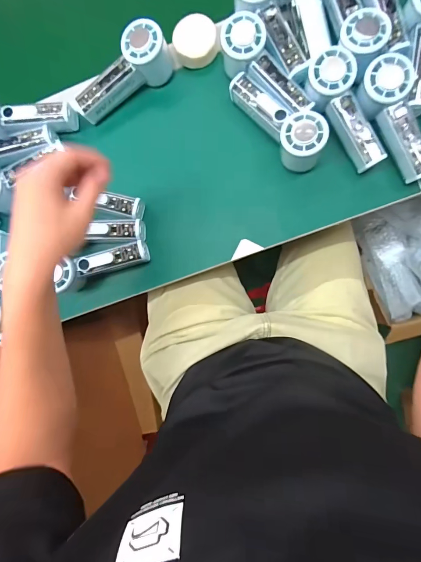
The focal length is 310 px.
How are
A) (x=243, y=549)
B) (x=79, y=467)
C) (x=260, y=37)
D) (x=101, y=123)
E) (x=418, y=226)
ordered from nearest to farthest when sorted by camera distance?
(x=243, y=549) < (x=260, y=37) < (x=101, y=123) < (x=418, y=226) < (x=79, y=467)

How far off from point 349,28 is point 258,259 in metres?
0.854

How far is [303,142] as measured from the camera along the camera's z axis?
0.391 meters

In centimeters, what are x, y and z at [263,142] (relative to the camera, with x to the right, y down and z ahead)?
(8.1, -21.1, 47.7)

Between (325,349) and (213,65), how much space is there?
445mm

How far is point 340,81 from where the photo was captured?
1.271 ft

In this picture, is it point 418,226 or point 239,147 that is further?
point 418,226

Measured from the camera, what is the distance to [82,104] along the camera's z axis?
44.9cm

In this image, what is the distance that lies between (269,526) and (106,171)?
0.327 m

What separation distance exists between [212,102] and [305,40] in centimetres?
14.7

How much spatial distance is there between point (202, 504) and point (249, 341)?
26.0 centimetres

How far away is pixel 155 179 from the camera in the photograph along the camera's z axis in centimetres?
53.2

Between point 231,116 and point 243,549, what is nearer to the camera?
point 243,549

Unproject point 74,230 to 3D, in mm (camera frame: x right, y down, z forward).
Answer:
(-129, -47, 296)

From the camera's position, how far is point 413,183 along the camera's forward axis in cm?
42.6

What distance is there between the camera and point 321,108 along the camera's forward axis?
41.6 cm

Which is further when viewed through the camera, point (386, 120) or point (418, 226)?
point (418, 226)

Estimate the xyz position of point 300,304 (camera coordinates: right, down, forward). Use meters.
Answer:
(0.155, 0.040, 0.540)

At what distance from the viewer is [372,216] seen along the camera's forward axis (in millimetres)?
708

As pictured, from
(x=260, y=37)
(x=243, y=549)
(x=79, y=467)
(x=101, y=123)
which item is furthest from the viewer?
(x=79, y=467)

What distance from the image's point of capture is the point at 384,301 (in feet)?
2.369

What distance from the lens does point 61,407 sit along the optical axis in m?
0.350

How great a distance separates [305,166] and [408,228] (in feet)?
1.329
